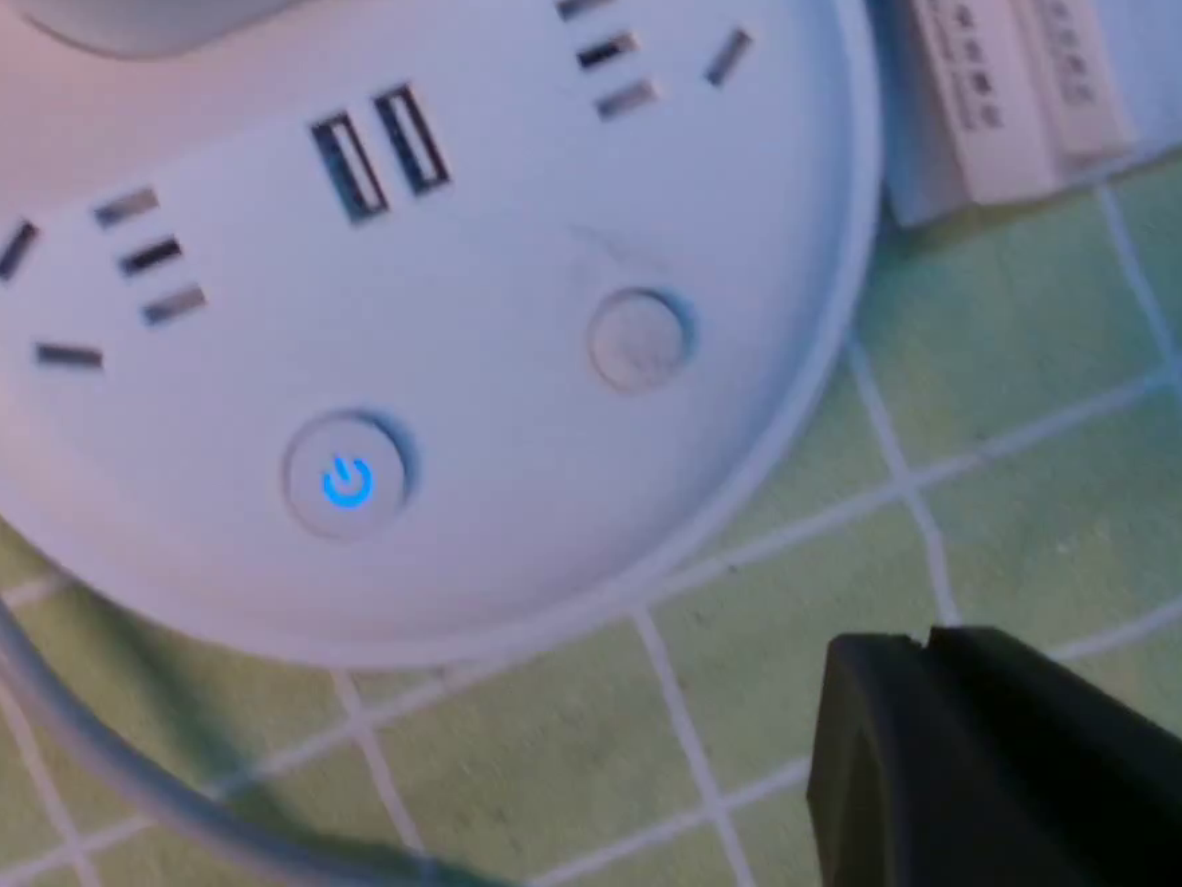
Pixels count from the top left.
In a left-to-right mirrored copy of this picture, which half holds the power button at (346, 474): left or right?
Answer: Right
Reading the photo left to right like a line of English text, do you come to the power button at (346, 474) before or after the photo's centre?
Answer: Before
